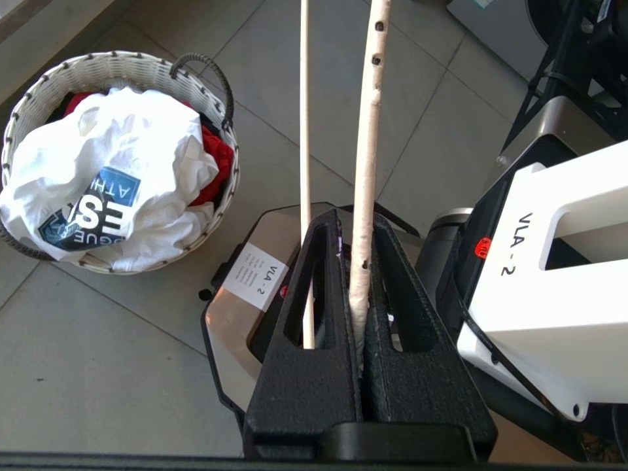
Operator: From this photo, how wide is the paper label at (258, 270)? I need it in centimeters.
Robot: About 9.6cm across.
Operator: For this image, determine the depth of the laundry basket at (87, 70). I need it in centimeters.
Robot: 71.9cm or so.
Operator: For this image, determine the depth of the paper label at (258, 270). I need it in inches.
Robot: 32.3in, roughly.
